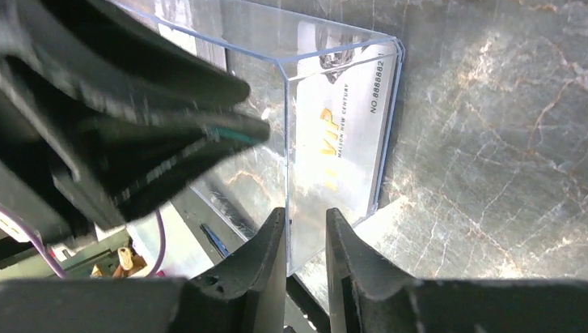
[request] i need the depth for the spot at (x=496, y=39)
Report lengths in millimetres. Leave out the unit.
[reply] 111
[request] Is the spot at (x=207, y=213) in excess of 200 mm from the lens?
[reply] Yes
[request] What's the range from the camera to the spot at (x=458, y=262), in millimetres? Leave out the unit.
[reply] 154
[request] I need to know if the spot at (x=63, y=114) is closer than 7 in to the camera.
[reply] Yes
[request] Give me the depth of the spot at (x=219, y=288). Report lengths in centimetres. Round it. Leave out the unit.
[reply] 7
